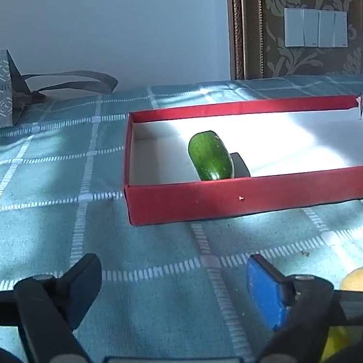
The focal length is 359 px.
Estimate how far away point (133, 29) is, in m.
0.718
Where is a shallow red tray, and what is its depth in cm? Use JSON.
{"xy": [286, 191], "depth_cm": 26.2}
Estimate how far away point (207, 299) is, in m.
0.198
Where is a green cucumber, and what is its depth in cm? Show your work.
Location: (210, 156)
Edge pixels: (193, 165), (226, 149)
Span in the image = sqrt((226 - 193)^2 + (165 - 149)^2) = 37 px
Physical span ≈ 3.1 cm
Depth = focal length * physical span / span in the image = 359 * 3.1 / 37 = 30.1 cm
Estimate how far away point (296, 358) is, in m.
0.061
